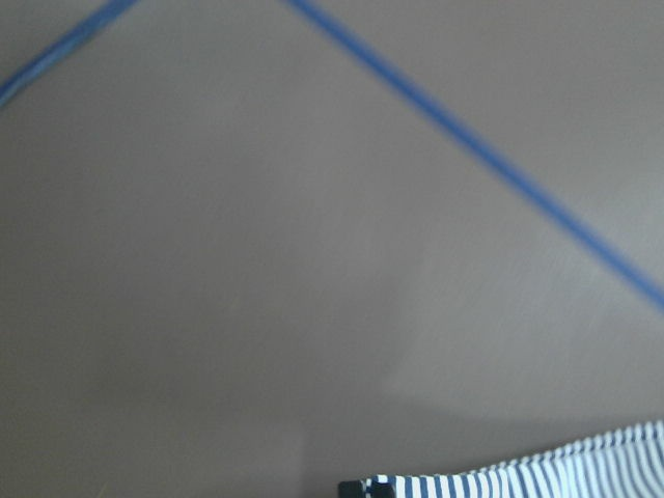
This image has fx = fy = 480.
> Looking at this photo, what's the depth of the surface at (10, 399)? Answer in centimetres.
19.6 centimetres
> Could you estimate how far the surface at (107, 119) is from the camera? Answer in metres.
0.225 metres
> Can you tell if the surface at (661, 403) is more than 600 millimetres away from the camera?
no
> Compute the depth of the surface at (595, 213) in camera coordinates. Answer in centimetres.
25.1 centimetres
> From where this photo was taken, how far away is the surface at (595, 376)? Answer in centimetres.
23.8 centimetres
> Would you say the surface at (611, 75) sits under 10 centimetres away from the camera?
no
